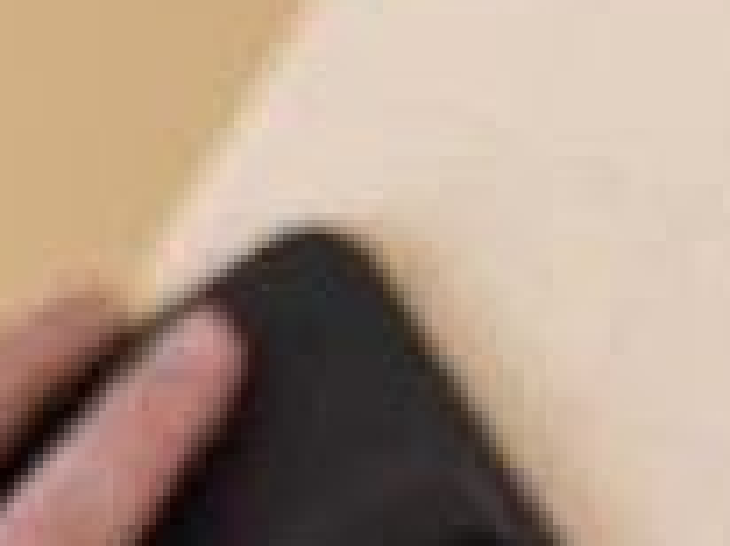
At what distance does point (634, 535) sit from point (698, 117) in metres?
0.08

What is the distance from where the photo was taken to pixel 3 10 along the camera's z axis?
2.45 ft

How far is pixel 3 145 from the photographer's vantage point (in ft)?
2.42

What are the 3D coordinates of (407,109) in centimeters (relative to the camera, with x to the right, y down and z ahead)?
(1, -3, 70)

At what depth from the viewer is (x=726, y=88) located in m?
0.66

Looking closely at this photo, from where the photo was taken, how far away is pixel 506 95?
2.26ft

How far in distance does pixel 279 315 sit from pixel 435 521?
0.06m

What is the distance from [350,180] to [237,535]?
7 centimetres

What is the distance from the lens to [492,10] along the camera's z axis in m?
0.70

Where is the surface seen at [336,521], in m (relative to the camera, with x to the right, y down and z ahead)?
(0.00, 0.04, 0.66)

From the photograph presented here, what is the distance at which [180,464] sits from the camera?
0.68m

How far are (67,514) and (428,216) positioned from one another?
3.4 inches

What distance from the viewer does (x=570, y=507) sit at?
2.09 ft

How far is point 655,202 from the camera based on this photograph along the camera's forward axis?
66 centimetres

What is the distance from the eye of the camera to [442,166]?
688 mm

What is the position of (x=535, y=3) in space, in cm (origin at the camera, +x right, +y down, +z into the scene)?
(3, -5, 69)
